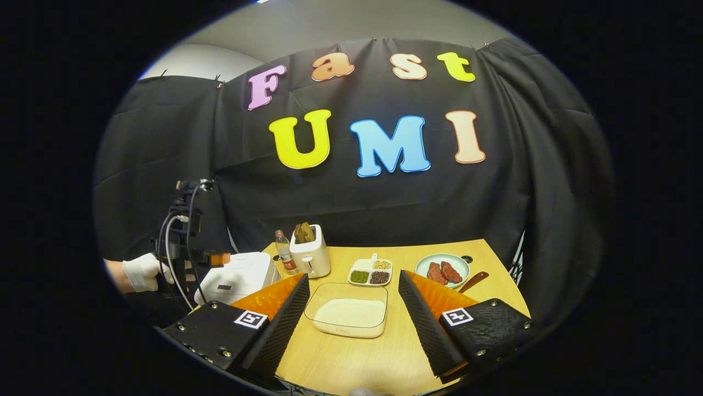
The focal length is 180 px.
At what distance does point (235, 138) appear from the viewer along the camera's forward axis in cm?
79.3

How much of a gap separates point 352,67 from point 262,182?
0.833 metres

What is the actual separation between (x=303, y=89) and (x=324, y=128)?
287 millimetres

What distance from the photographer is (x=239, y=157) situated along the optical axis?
0.822 m

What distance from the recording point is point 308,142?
30.67 inches

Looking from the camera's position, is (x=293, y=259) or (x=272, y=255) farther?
(x=272, y=255)

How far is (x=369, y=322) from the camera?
1.214 feet

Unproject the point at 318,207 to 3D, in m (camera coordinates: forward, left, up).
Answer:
(0.866, 0.174, -0.034)

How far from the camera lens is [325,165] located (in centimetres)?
80.8

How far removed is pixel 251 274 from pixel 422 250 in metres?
0.644

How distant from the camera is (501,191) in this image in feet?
2.108

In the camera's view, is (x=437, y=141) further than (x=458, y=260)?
Yes

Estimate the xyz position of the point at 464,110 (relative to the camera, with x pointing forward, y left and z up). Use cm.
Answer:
(63.4, -54.1, 50.2)

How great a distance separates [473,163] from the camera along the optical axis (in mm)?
685

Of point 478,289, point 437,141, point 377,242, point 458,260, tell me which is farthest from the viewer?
point 377,242

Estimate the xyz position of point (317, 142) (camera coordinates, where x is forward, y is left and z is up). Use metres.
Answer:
(0.766, 0.165, 0.309)

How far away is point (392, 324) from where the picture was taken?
355 millimetres

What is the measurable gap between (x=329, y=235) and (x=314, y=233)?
0.821 feet

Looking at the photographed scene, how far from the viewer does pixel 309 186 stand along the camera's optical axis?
0.840 meters

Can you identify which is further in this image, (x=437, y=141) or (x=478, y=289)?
(x=437, y=141)

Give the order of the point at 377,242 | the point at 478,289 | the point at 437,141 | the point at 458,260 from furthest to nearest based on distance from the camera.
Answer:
the point at 377,242, the point at 437,141, the point at 458,260, the point at 478,289

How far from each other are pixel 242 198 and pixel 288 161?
0.395 m

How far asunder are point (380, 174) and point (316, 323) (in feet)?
2.291
